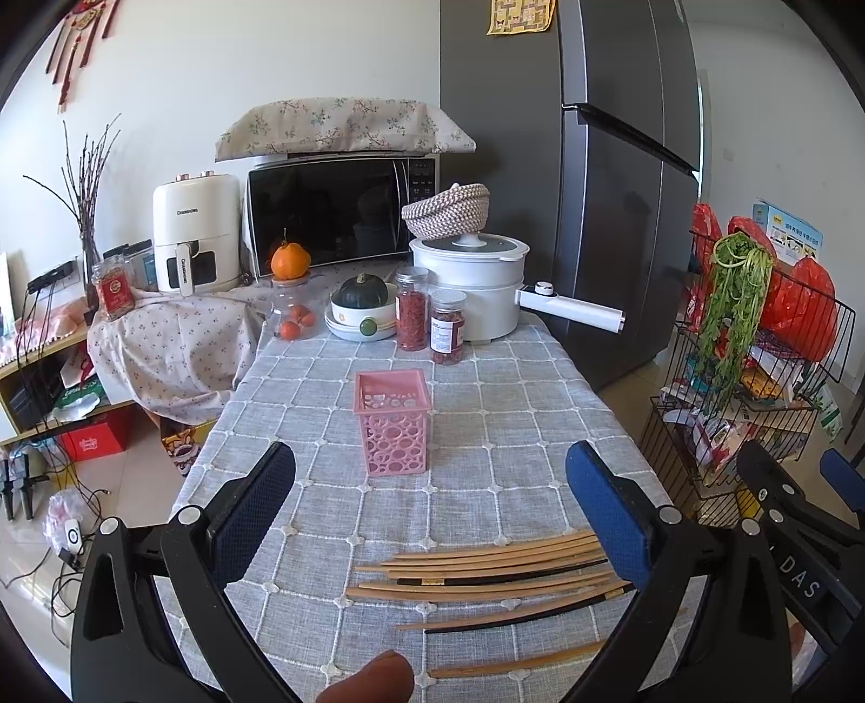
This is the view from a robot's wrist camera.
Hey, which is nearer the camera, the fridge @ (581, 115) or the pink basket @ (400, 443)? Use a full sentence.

Comparing the fridge @ (581, 115) and the pink basket @ (400, 443), the smaller distance from the camera belongs to the pink basket.

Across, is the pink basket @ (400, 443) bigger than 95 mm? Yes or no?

No.

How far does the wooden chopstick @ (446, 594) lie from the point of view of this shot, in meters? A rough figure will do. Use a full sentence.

In camera coordinates, the wooden chopstick @ (446, 594) has a depth of 0.23 m.

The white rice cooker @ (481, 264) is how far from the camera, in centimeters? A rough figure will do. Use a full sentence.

The distance from the camera to the white rice cooker @ (481, 264) is 55 cm.

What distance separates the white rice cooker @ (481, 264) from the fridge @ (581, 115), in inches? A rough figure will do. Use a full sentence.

The distance from the white rice cooker @ (481, 264) to the fridge @ (581, 115) is 17 in.

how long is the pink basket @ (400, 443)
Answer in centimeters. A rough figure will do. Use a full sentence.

The longest visible dimension of the pink basket @ (400, 443) is 12 cm.

